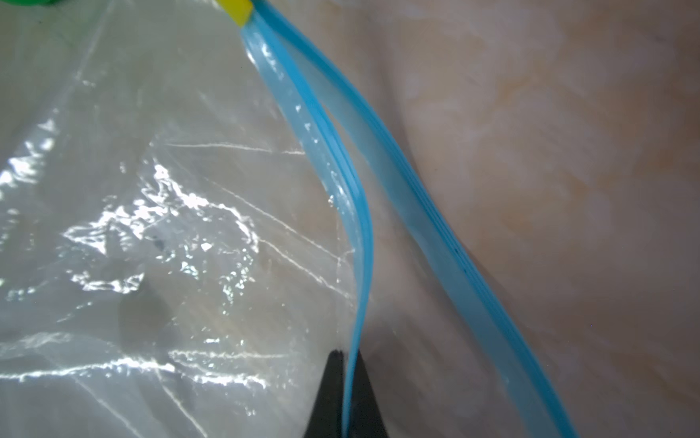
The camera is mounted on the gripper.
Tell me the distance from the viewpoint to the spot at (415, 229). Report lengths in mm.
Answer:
That's 94 mm.
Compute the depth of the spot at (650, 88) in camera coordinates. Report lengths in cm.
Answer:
Maybe 8.1 cm.
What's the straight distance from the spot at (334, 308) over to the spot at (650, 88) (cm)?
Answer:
Just about 11.8 cm.
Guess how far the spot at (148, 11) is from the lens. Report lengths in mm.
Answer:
The depth is 116 mm.
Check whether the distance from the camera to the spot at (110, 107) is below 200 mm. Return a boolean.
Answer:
True
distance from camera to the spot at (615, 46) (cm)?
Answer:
Looks like 8.3 cm.
